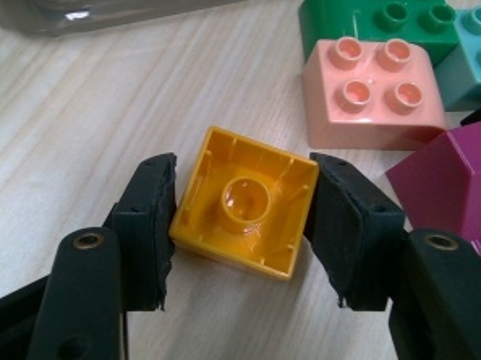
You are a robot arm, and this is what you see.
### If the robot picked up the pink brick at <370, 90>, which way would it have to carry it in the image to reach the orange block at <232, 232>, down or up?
down

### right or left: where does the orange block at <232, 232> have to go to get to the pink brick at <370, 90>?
right

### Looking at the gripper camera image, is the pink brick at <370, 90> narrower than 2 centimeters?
no

